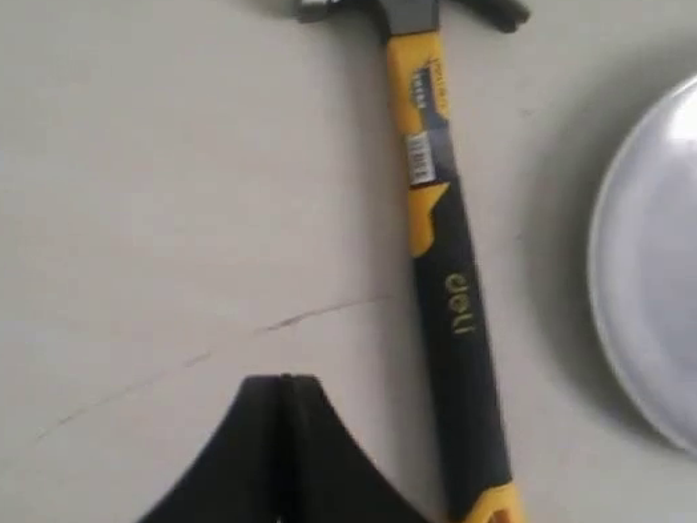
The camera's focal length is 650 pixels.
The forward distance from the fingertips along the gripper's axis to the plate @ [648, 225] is 19.6 cm.
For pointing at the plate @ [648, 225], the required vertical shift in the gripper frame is down.
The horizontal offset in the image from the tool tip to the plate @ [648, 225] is 17.3 cm to the right.
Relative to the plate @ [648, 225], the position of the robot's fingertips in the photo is lower.
